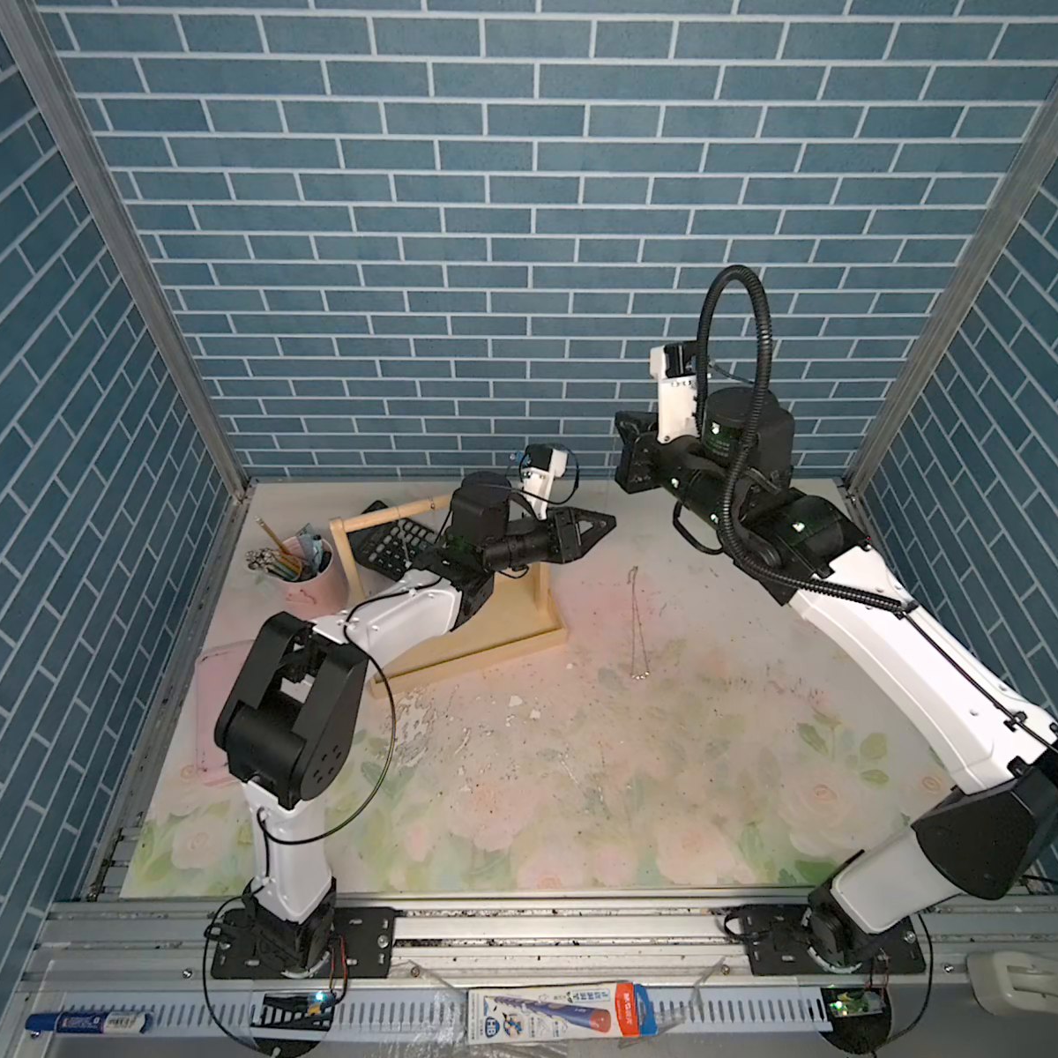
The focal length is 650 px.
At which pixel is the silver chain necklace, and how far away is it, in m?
(639, 657), 0.999 m
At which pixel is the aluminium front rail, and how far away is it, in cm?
(118, 951), 76.6 cm
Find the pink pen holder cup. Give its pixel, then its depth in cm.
(308, 574), 94.4 cm
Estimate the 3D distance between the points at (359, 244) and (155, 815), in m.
0.819
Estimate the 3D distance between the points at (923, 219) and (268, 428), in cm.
107.9
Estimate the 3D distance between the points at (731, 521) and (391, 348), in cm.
71.0
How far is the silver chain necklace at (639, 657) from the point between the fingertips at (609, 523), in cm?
26.1
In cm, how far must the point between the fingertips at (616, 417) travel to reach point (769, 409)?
22.1
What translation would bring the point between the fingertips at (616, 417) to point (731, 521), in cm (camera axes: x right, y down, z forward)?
6.6, 12.0, -18.9
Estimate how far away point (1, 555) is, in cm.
70.1
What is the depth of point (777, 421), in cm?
50.4
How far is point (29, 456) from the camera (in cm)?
74.0
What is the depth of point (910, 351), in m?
1.062
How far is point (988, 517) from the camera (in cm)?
92.0
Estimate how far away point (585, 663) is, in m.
0.995
